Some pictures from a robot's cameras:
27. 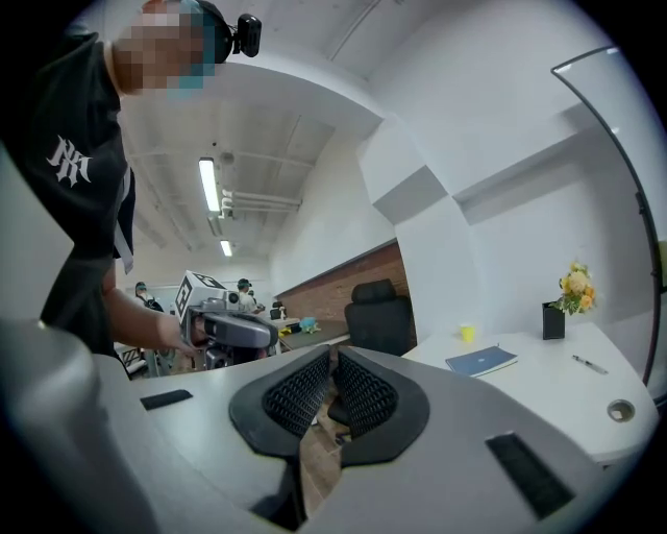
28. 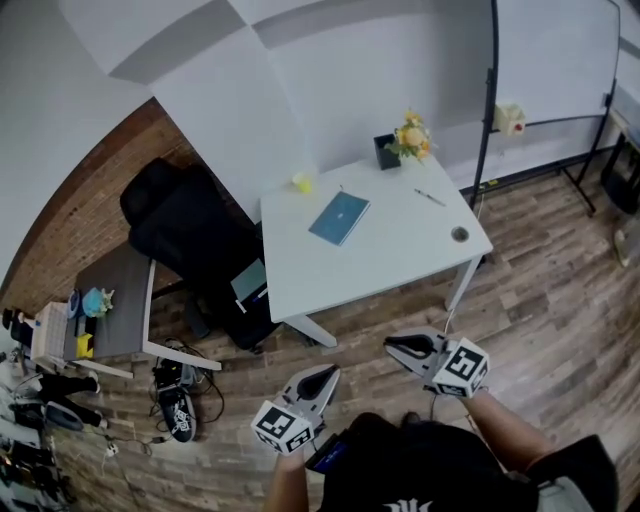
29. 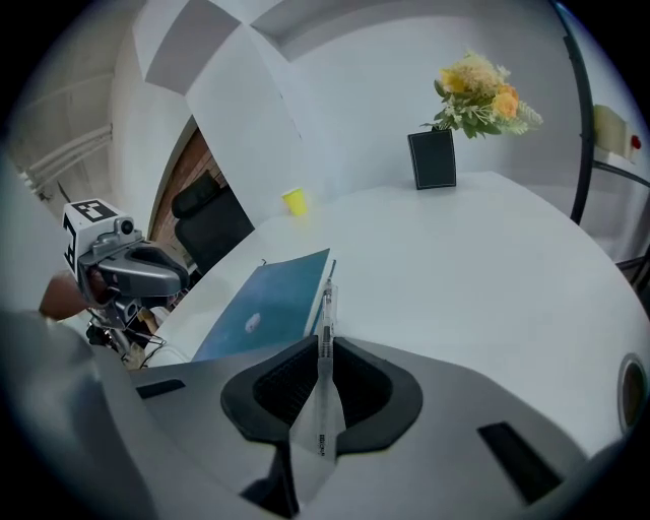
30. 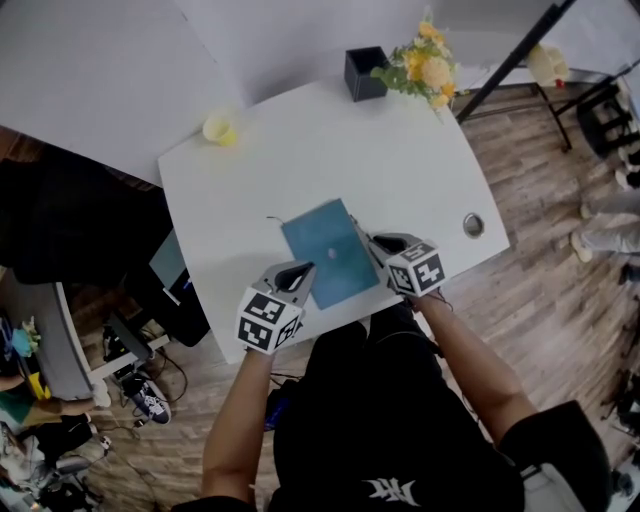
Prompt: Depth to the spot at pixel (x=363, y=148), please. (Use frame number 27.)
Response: 97 cm

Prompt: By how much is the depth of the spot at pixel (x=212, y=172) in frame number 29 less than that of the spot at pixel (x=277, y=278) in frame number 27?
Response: 328 cm

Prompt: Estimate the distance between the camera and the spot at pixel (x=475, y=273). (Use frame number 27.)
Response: 60 cm

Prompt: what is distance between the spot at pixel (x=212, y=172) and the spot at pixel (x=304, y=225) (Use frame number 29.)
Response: 93 cm

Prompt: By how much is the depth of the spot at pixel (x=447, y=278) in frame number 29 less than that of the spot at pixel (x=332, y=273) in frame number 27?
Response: 190 cm

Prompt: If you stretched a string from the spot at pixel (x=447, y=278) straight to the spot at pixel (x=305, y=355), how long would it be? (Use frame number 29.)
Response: 13 cm

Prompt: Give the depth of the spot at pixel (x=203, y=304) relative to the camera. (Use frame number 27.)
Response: 19 cm

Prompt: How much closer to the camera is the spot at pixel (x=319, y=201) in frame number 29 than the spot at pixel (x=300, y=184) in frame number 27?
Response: 197 cm

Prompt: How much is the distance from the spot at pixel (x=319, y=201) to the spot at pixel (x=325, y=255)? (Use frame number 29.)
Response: 36 cm

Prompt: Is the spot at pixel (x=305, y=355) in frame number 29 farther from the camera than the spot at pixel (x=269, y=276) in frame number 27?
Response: no

